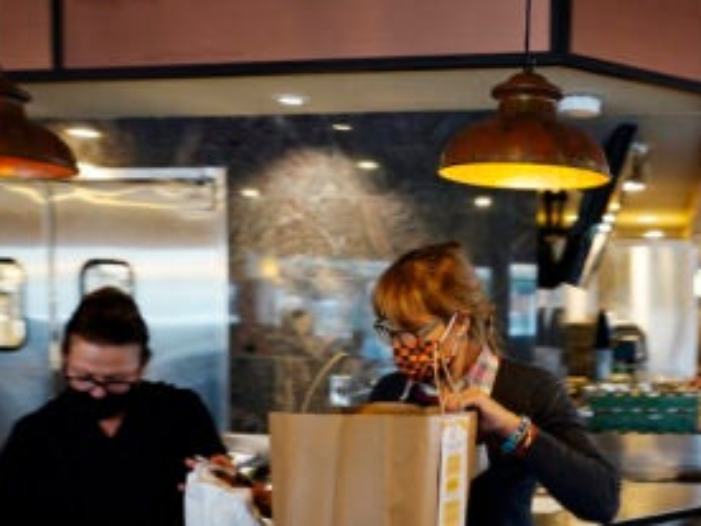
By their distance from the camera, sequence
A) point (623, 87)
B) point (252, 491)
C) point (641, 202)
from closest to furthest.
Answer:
1. point (252, 491)
2. point (623, 87)
3. point (641, 202)

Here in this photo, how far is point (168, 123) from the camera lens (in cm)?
480

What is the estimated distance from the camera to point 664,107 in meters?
3.77

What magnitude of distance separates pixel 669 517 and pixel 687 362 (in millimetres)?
5674

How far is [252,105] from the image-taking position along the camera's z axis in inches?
172

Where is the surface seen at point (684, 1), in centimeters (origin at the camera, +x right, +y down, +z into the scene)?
(151, -116, 345)

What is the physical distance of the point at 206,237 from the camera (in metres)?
4.65

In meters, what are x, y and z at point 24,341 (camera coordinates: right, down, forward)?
(-1.82, 0.51, 5.05)

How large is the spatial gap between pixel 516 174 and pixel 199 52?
1910 millimetres

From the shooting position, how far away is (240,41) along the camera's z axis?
377 centimetres

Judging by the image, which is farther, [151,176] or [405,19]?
[151,176]

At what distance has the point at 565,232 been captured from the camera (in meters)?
4.39

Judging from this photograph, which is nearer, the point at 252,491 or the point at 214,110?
the point at 252,491

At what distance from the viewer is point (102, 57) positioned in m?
4.05

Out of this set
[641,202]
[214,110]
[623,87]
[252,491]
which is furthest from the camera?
[641,202]

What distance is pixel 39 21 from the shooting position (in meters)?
4.19

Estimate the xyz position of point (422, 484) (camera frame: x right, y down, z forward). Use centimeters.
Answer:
(11, 33, 114)

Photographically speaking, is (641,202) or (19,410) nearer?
(19,410)

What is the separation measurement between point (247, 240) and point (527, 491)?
116 inches

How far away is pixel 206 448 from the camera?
242cm

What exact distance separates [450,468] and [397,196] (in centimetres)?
319

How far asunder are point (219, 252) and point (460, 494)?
349 centimetres

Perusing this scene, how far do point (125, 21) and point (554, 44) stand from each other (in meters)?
1.99
